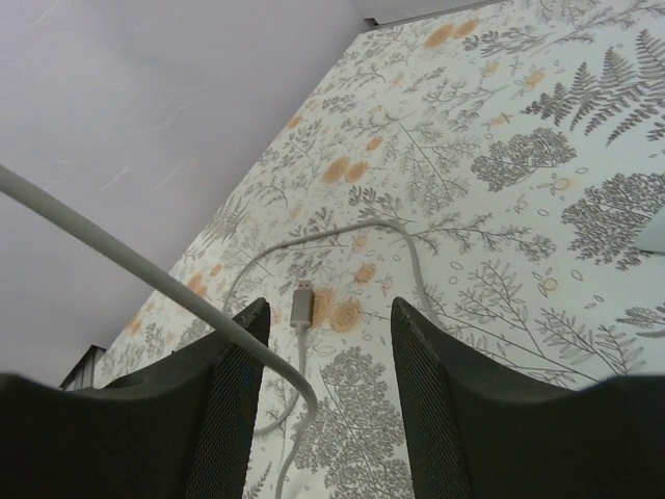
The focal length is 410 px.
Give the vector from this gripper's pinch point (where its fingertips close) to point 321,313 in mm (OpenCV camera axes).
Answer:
(-8, 31, 199)

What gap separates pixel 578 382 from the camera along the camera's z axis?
192 millimetres

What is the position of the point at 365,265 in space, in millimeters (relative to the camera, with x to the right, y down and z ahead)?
(27, 10, 345)

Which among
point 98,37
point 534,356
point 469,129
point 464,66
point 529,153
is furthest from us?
point 98,37

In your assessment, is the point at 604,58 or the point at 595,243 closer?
the point at 595,243

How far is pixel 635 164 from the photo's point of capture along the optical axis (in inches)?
9.12

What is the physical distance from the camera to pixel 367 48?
61.9 cm

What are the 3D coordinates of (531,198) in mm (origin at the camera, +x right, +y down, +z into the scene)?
(131, -37, 267)

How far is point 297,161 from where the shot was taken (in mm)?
559

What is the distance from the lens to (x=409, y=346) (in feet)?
0.35

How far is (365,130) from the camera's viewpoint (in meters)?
0.48

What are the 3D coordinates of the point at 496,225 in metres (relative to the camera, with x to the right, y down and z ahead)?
(0.110, -0.020, 0.275)

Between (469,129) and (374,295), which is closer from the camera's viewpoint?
(374,295)

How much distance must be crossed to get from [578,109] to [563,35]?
0.10m

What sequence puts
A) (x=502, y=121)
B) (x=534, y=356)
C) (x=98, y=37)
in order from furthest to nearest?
1. (x=98, y=37)
2. (x=502, y=121)
3. (x=534, y=356)

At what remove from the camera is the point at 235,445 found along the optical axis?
9.5cm

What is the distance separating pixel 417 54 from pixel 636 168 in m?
0.34

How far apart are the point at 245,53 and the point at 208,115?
0.12 metres

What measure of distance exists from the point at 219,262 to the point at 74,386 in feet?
1.23

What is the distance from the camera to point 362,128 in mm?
484

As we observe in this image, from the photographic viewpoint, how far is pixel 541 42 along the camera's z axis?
1.141 ft

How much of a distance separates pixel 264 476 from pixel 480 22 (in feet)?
1.57

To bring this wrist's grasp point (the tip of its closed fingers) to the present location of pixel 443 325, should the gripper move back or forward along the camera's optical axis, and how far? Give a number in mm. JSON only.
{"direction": "forward", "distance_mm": 111}

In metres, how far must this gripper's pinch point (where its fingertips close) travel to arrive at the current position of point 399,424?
0.13

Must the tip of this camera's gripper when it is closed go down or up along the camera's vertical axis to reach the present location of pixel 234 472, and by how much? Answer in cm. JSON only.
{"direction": "down", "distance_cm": 3.2}

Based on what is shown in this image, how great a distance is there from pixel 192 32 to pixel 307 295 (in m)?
0.48
